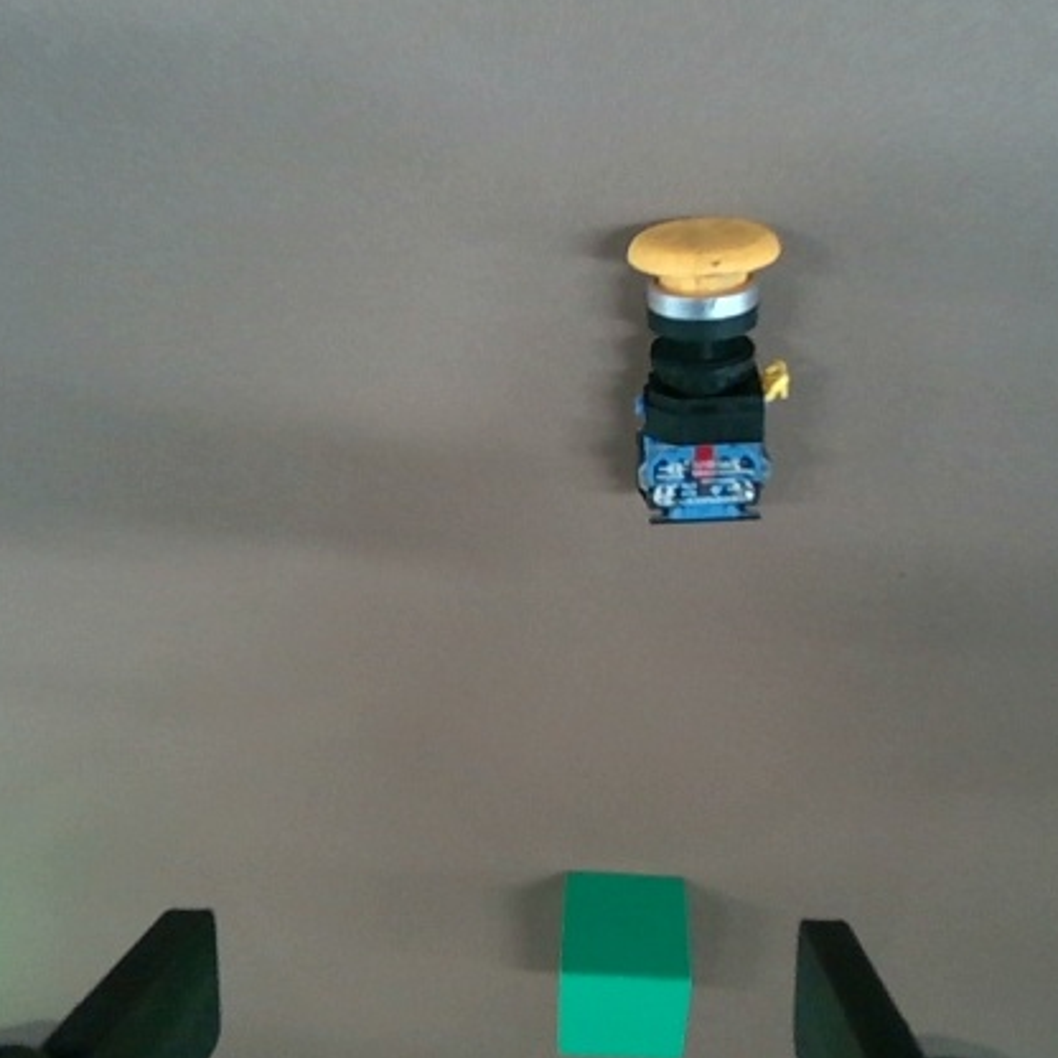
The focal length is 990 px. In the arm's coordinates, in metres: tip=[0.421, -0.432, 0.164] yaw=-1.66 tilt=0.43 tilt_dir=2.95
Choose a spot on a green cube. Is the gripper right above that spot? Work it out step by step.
Green cube: at (621, 965)
Going straight down, the gripper lands at: (562, 521)
Gap right in the picture ≈ 0.021 m
Gap up in the picture ≈ -0.162 m
Picture right, in the arm's axes = (cos(yaw), sin(yaw)) = (cos(-1.66), sin(-1.66)) = (-0.089, -0.996)
Picture up, in the arm's axes = (-sin(yaw), cos(yaw)) = (0.996, -0.089)
Move = gap right × picture right + gap up × picture up = 0.021 × (-0.089, -0.996) + (-0.162) × (0.996, -0.089) = (-0.163, -0.006) m
New position = tip + move = (0.421, -0.432) + (-0.163, -0.006) = (0.258, -0.438) m
Length of the move = √((-0.163)² + (-0.006)²) = 0.163 m
Lined up (within 0.02 m)? 0.163 ≥ 0.02, so no
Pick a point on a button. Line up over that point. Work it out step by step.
Button: at (703, 367)
Going straight down, the gripper lands at: (562, 521)
Gap right in the picture ≈ 0.040 m
Gap up in the picture ≈ 0.060 m
Picture right, in the arm's axes = (cos(yaw), sin(yaw)) = (cos(-1.66), sin(-1.66)) = (-0.089, -0.996)
Picture up, in the arm's axes = (-sin(yaw), cos(yaw)) = (0.996, -0.089)
Move = gap right × picture right + gap up × picture up = 0.040 × (-0.089, -0.996) + 0.060 × (0.996, -0.089) = (0.056, -0.045) m
New position = tip + move = (0.421, -0.432) + (0.056, -0.045) = (0.477, -0.477) m
Length of the move = √(0.056² + (-0.045)²) = 0.072 m
Lined up before the move (within 0.02 m)? 0.072 ≥ 0.02, so no
